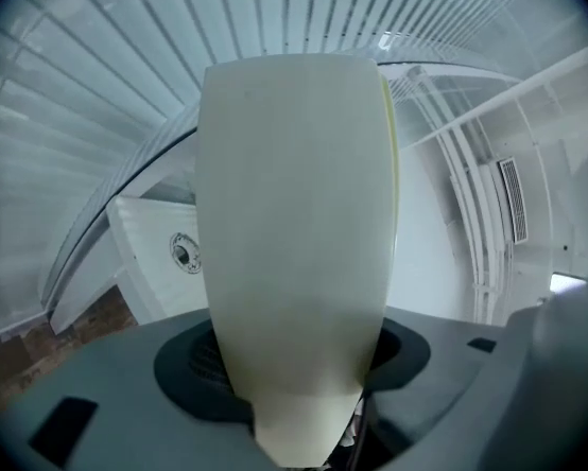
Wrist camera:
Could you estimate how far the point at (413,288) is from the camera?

approximately 163.9 centimeters

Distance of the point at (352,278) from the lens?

approximately 6.2 centimeters

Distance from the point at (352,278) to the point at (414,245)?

approximately 195.8 centimeters

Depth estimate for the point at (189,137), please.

approximately 13.2 centimeters

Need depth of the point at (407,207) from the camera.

approximately 142.6 centimeters

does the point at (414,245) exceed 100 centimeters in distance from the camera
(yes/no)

yes

